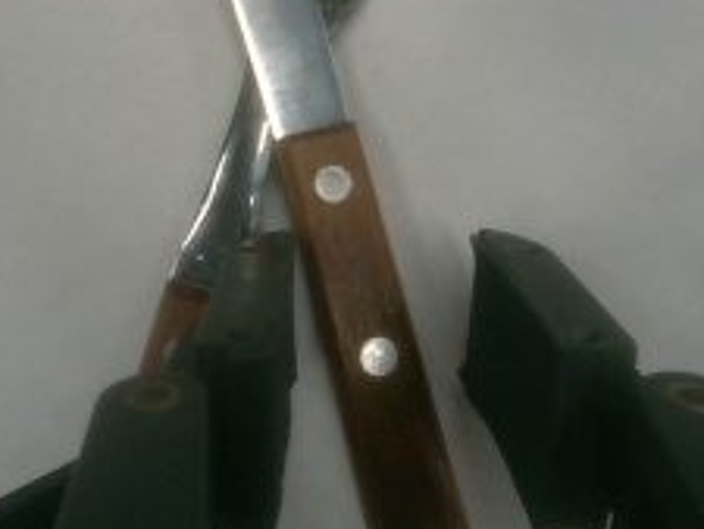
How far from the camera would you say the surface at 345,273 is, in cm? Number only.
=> 9.9
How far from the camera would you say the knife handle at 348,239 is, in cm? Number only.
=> 9.9
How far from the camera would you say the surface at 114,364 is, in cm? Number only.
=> 11.8
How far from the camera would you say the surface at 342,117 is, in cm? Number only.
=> 11.5
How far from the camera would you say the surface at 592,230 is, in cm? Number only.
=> 11.9
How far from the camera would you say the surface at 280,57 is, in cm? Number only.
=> 11.5
